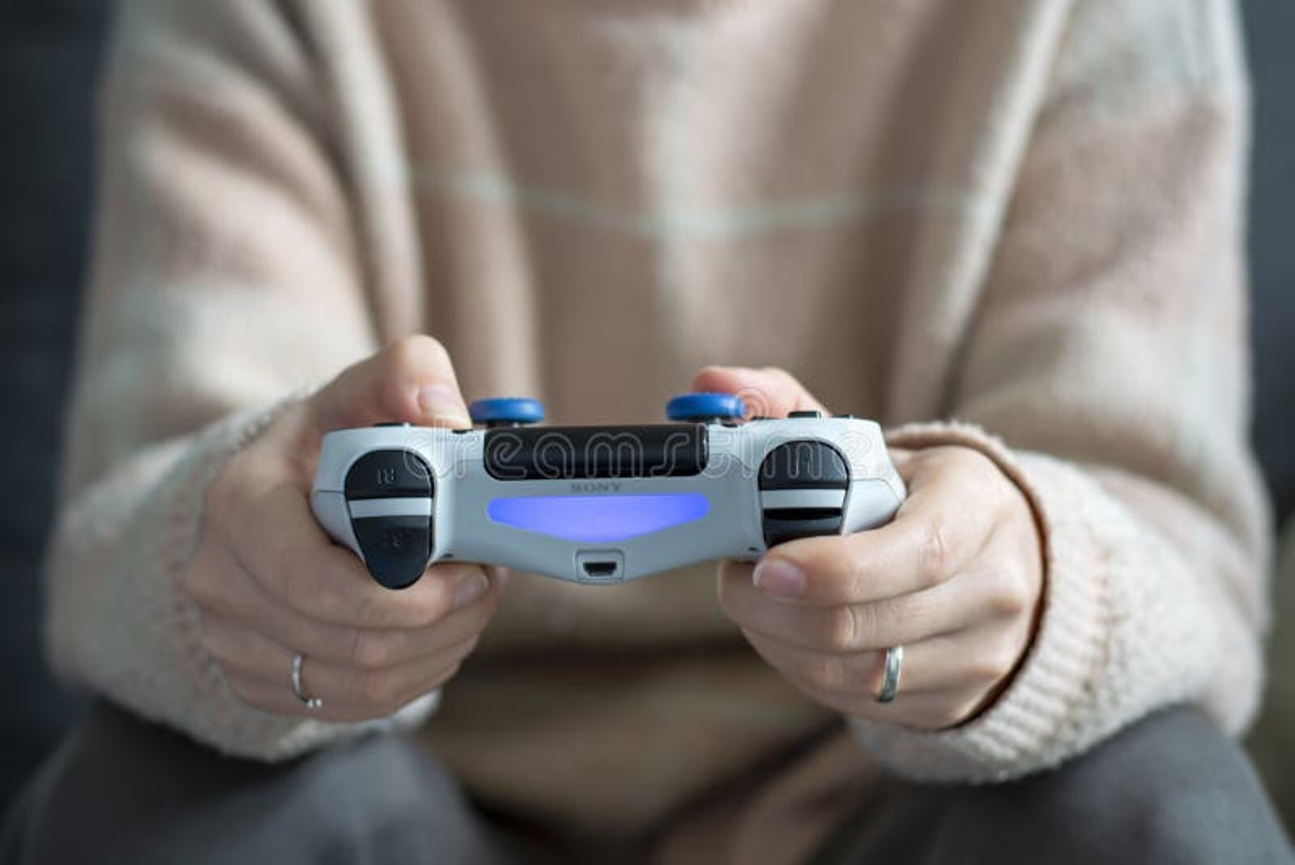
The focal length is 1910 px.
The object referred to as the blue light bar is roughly 2.4 in long.
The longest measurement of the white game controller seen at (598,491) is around 6.3 in.
